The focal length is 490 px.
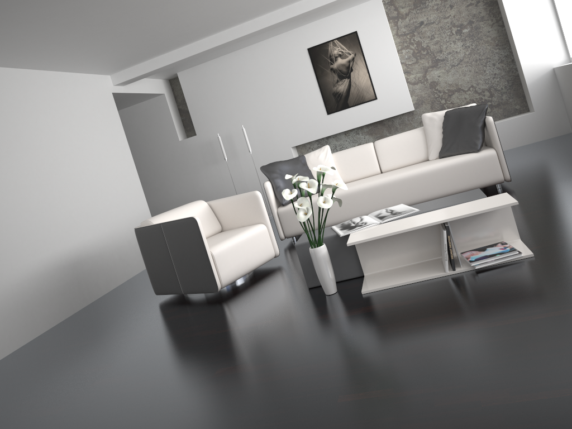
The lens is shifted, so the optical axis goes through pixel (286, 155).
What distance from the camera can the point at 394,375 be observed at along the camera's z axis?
6.32ft

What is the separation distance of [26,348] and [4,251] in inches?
33.3

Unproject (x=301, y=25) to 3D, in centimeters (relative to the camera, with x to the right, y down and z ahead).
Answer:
(22, -186, 707)

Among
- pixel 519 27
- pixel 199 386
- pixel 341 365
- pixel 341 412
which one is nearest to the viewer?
pixel 341 412

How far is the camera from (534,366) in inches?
67.3

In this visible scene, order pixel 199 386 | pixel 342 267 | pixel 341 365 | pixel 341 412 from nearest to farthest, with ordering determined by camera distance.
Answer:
pixel 341 412 < pixel 341 365 < pixel 199 386 < pixel 342 267

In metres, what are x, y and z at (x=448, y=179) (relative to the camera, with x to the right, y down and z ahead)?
(1.48, 0.22, 4.49)

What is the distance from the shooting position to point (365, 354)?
7.11ft

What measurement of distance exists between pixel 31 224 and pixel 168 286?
1554 mm

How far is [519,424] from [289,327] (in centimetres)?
147

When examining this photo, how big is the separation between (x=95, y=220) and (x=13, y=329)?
1522 mm

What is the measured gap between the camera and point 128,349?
10.6 feet

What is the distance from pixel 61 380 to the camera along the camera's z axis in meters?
3.03

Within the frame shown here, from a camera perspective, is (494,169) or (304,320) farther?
(494,169)

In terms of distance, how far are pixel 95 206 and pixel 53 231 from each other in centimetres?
72

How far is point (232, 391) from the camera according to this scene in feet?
7.25

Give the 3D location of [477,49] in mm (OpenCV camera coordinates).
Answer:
(2641, -1464, 6789)

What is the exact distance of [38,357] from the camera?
144 inches

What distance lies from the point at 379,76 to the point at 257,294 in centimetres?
423

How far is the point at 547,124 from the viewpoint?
6414 millimetres

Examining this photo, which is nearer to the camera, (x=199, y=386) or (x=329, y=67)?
(x=199, y=386)

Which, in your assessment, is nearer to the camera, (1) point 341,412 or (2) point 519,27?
(1) point 341,412

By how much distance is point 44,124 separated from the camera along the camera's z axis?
5124mm
